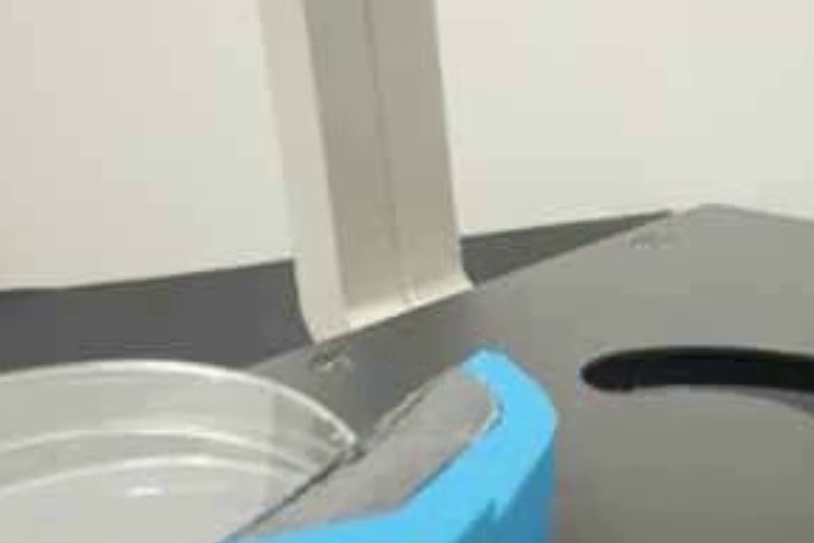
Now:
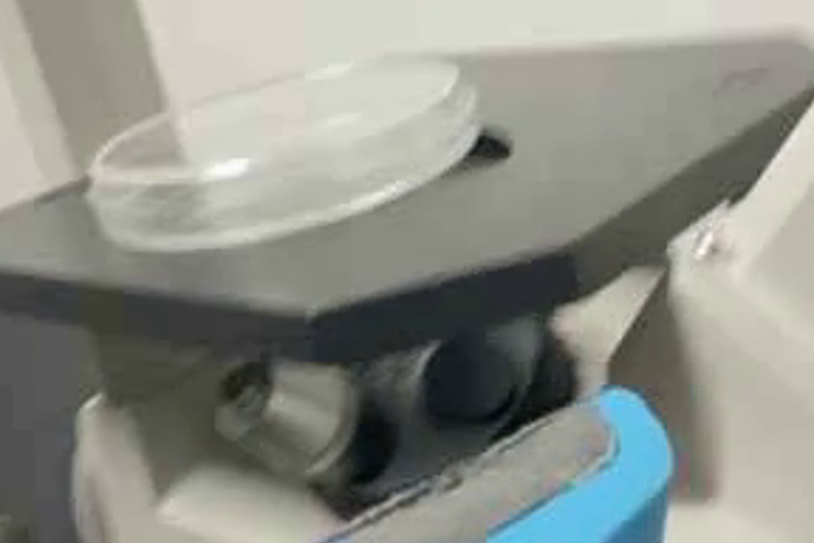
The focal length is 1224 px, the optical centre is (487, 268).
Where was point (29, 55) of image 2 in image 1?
[314, 157]
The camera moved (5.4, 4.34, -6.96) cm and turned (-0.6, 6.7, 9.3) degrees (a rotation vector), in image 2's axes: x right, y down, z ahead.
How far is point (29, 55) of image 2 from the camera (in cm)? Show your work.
Match in image 1: (314, 157)
Lens distortion: small
Without the rotation = (314, 157) rotated by (0.6, -6.7, -9.3) degrees = (148, 183)
Disparity in y = 183 - 55 = 128 px
Pixels from centre = 183 - 268 = -85 px
Depth = (focal length * move down - pixels from centre * move ahead) / disparity = (1224 * 4.34 - (-85) * (-6.96)) / 128 = (5312.16 - 591.6) / 128 = 4720.56 / 128 = 36.9 cm
